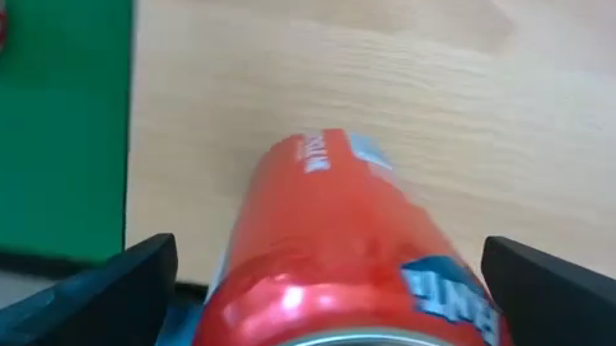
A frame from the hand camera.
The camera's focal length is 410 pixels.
Question: Is it pixel x=122, y=257 or pixel x=155, y=136 that's farther from the camera?
Answer: pixel x=155, y=136

Question: Checking: how far is pixel x=614, y=78 from my camera right now (centimeters)?
Answer: about 17.3 cm

Question: I'd like the distance from the camera to pixel x=463, y=79. Give it in centimeters.
Answer: about 17.1 cm

Question: Estimate depth: pixel x=407, y=148. Give it in centimeters.
Answer: about 17.9 cm

Question: Tell me the distance from the camera to pixel x=466, y=15. Give it in centimeters.
Answer: about 16.4 cm

Question: Find the distance between pixel x=271, y=8 and the camera. Give it in centimeters.
Answer: about 16.1 cm

Question: Length of the straight line joining pixel x=122, y=257 and pixel x=466, y=15 (centimeters)?
Answer: about 15.1 cm

